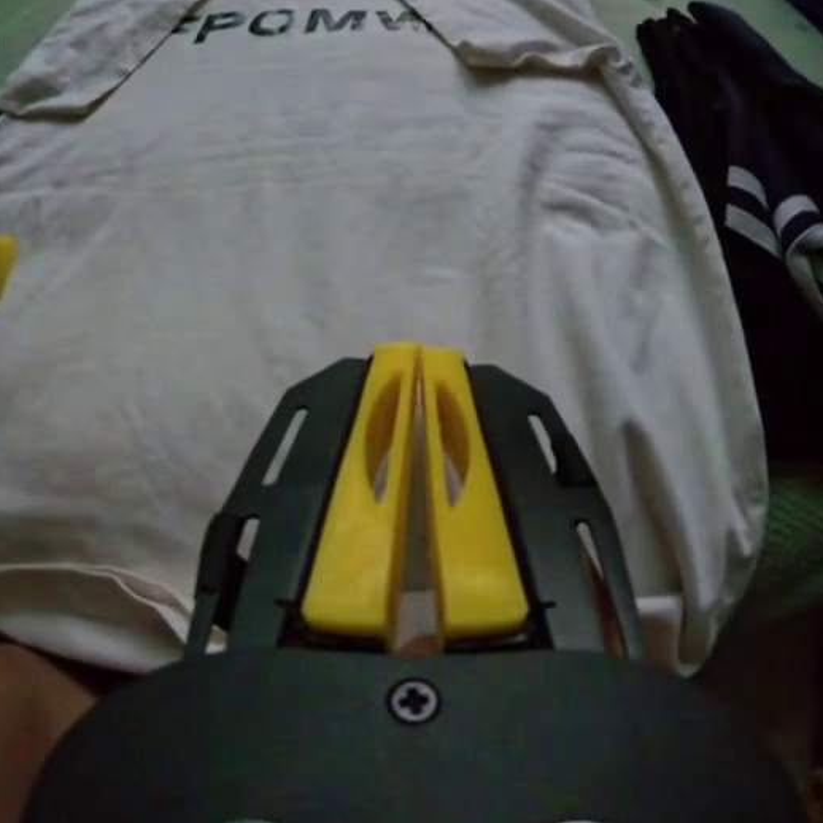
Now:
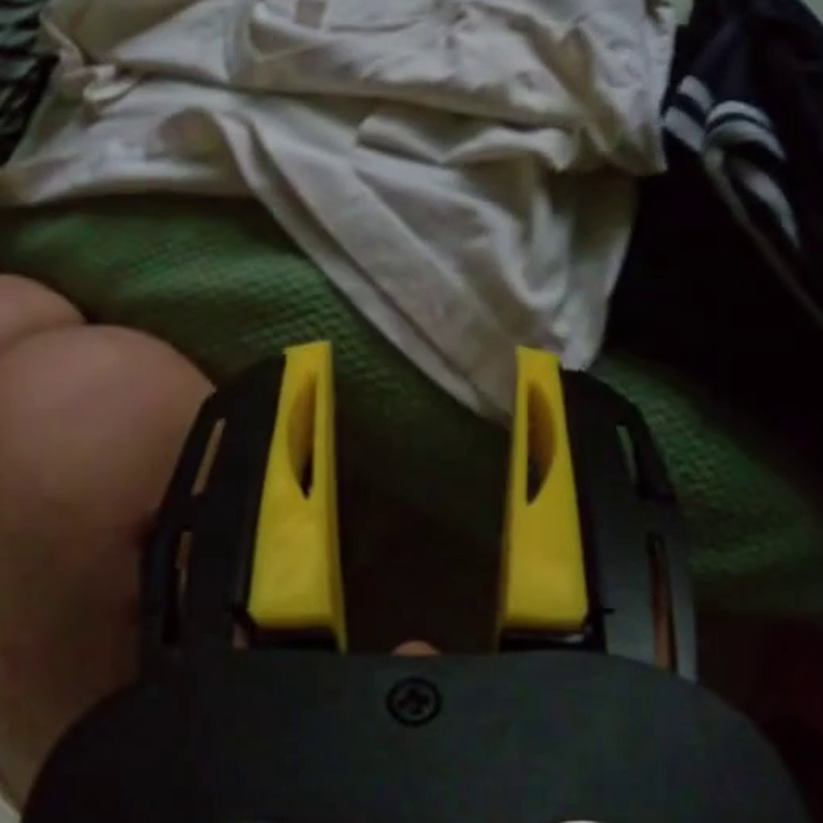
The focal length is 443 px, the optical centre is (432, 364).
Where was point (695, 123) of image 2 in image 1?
[764, 220]
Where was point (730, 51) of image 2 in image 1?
[754, 124]
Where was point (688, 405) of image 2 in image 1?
[810, 479]
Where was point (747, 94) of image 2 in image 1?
[794, 177]
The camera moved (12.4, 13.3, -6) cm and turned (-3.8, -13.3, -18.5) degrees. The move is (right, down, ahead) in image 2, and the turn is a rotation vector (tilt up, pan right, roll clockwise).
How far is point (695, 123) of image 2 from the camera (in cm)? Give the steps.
Same point in image 1: (764, 220)
Lens distortion: too large to triangulate
Depth ≈ 24.0 cm
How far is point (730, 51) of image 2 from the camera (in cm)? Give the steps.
Same point in image 1: (754, 124)
Lens distortion: too large to triangulate
Depth ≈ 24.2 cm
